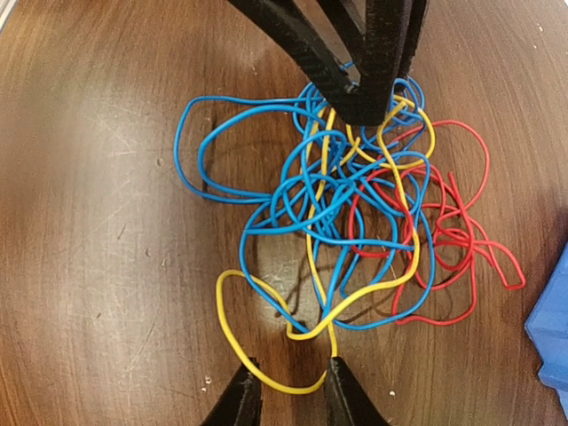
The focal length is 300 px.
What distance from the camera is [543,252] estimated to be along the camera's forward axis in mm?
153

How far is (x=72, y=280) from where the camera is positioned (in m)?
0.12

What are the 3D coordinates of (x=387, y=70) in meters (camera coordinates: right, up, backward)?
(0.029, 0.041, -0.078)

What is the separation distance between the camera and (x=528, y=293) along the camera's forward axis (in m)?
0.15

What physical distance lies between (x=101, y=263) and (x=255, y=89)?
0.12 metres

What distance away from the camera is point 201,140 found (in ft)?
0.45

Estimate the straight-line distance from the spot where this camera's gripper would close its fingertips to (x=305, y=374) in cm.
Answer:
3.8

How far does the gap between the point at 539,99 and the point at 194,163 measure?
269 mm

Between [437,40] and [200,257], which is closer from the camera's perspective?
[200,257]

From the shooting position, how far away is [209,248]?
130mm

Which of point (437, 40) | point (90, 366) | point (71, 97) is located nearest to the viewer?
point (90, 366)

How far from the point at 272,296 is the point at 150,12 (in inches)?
7.27

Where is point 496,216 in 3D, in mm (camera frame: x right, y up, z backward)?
(125, -3, -152)

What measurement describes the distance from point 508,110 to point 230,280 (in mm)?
216

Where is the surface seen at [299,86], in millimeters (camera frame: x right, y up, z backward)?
(6, 66, -150)

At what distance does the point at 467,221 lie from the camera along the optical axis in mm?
141

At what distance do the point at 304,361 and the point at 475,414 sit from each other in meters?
0.12

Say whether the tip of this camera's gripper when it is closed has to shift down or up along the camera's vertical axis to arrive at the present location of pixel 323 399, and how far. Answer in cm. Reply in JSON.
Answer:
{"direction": "down", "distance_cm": 3.4}

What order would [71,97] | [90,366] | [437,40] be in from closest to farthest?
[90,366] → [71,97] → [437,40]

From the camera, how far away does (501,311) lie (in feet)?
0.46

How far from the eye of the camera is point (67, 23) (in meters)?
0.14

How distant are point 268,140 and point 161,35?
9.6 cm

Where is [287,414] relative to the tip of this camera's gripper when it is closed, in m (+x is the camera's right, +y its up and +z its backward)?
(-0.002, -0.040, -0.027)

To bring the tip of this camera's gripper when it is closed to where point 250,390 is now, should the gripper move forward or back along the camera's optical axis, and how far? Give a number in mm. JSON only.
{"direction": "back", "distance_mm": 17}

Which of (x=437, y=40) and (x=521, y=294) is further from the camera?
(x=437, y=40)

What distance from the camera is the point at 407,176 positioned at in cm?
14.4

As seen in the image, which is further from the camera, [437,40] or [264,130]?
[437,40]
